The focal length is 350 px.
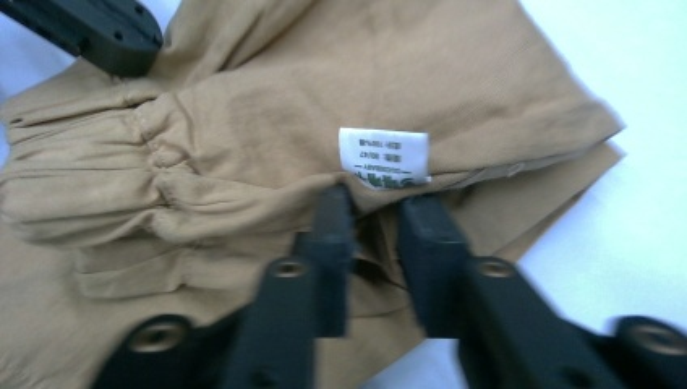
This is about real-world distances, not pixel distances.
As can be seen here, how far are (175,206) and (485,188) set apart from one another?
9.8 centimetres

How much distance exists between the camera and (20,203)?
0.353 feet

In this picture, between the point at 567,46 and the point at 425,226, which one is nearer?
the point at 425,226

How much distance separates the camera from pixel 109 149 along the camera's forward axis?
0.389ft

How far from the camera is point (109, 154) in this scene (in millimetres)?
118

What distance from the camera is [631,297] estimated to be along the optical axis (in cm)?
12.3

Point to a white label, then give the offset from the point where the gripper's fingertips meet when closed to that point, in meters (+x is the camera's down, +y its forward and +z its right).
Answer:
[384, 159], offset (-0.015, -0.022, 0.002)

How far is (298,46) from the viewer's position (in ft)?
0.46

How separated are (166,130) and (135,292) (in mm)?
55

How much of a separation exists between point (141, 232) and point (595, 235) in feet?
0.53

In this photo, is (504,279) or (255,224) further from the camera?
(255,224)

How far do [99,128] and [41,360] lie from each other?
7.5cm

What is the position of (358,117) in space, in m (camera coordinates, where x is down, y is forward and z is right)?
(-0.025, 0.114, 0.005)

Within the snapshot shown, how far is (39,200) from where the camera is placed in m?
0.11

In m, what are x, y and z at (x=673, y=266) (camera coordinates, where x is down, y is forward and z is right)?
(0.026, 0.127, 0.120)

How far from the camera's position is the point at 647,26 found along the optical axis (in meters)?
0.17

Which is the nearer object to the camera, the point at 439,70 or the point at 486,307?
the point at 486,307

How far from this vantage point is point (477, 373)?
63mm
